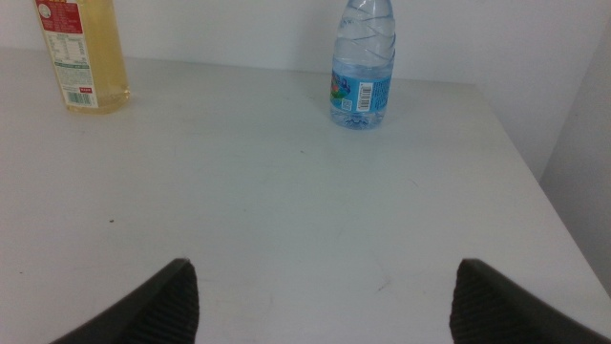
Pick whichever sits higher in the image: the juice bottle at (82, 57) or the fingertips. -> The juice bottle at (82, 57).
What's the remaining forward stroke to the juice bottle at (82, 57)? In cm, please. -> 34.8 cm.
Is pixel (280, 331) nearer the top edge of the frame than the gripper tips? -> No.
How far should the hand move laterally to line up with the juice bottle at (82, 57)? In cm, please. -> Left by 23.2 cm.
